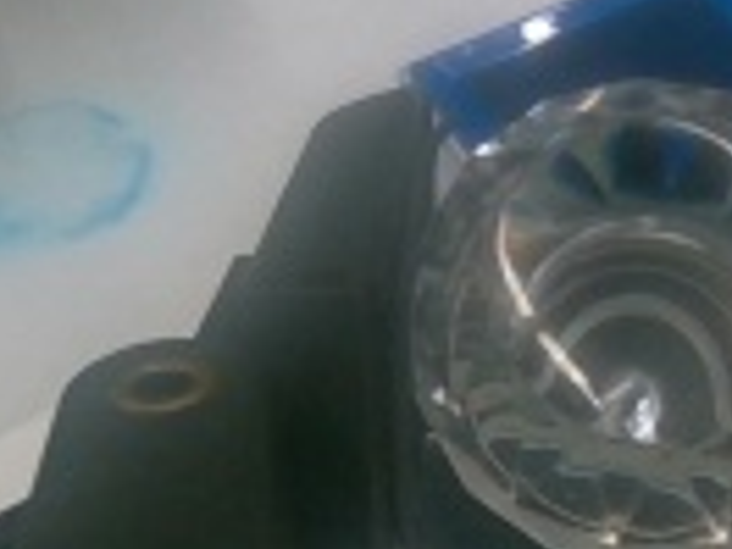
### What's the depth to the spot at 146,152? Answer in a sentence.
It's roughly 29.6 centimeters from the lens.

### What's the depth to the spot at 213,130? Answer in a sentence.
It's roughly 29.7 centimeters from the lens.

### What's the depth to the spot at 24,429? Answer in a sentence.
It's roughly 25.5 centimeters from the lens.

### What's the depth to the spot at 108,507? Answer in a sentence.
It's roughly 6.5 centimeters from the lens.

### What's the depth to the spot at 729,407? Answer in a sentence.
It's roughly 8.1 centimeters from the lens.

### What's the depth to the spot at 174,451? Answer in a sentence.
It's roughly 6.9 centimeters from the lens.

